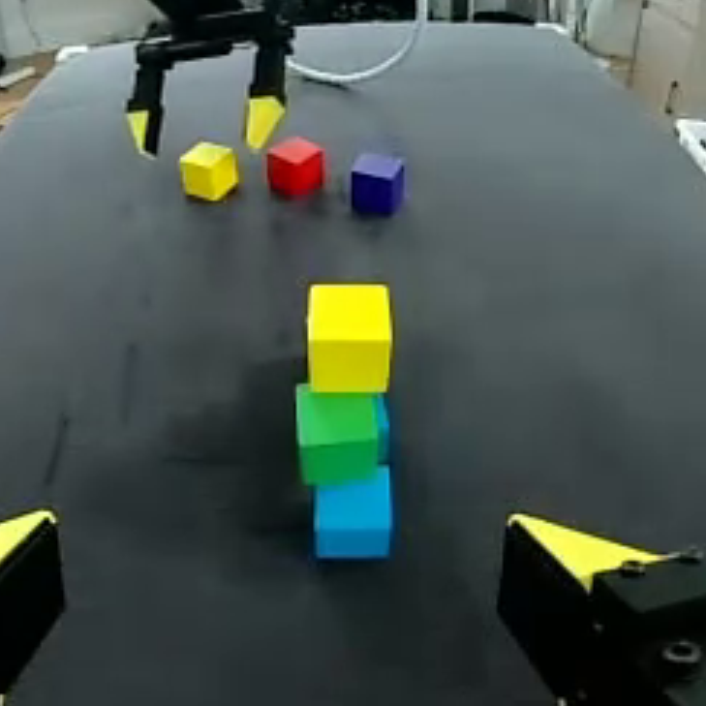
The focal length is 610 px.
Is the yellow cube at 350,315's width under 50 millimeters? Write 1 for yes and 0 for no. 1
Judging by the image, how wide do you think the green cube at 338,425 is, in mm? 31 millimeters.
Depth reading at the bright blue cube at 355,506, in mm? 233 millimeters.
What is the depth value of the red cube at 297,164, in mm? 431 millimeters.
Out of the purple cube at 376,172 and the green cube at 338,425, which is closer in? The green cube.
